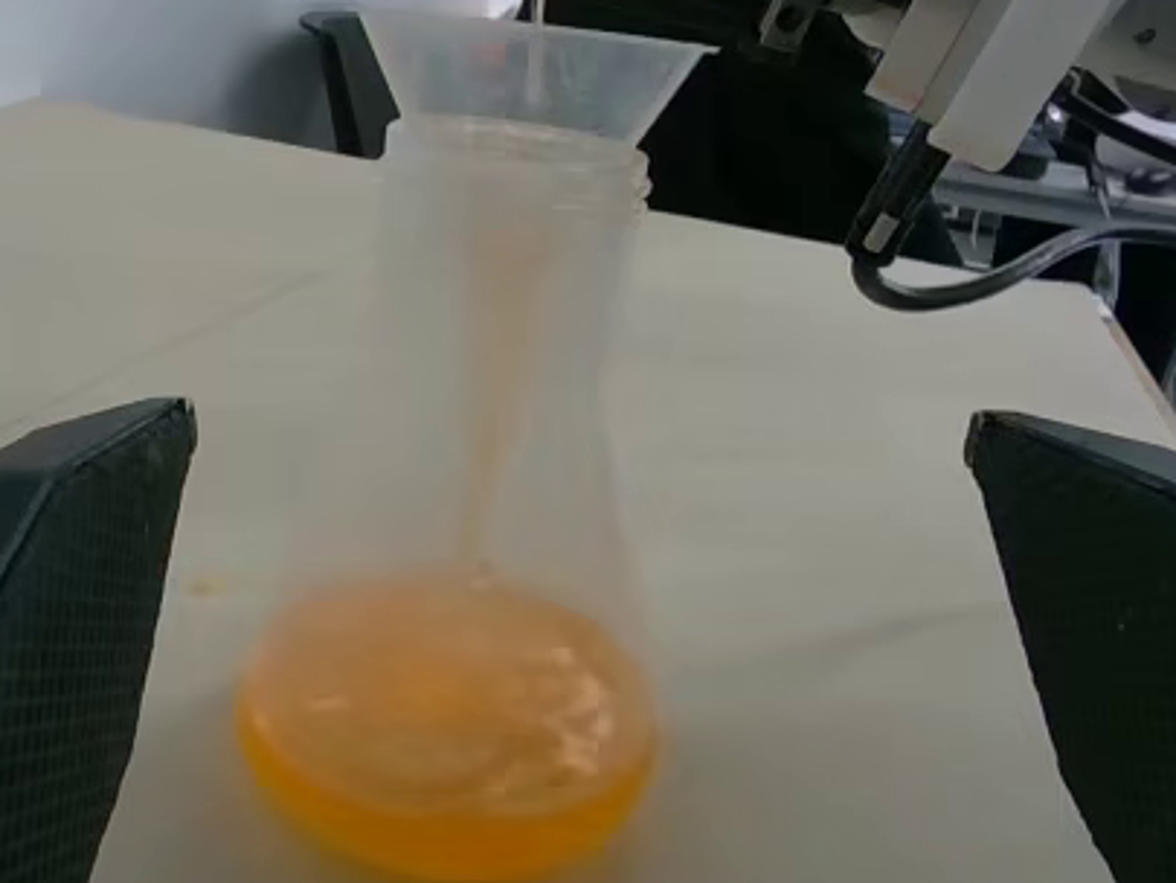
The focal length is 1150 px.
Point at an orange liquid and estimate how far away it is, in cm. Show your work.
Location: (515, 776)
Opposite edges: (239, 727), (654, 727)
Size in the image = 654 − 239 = 415 px
Real size ≈ 8.8 cm
Depth = focal length × real size / size in the image = 1150 × 8.8 / 415 = 24.4 cm
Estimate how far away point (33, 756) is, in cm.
6.8
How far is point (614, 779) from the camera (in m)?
0.232
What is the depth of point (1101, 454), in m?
0.083
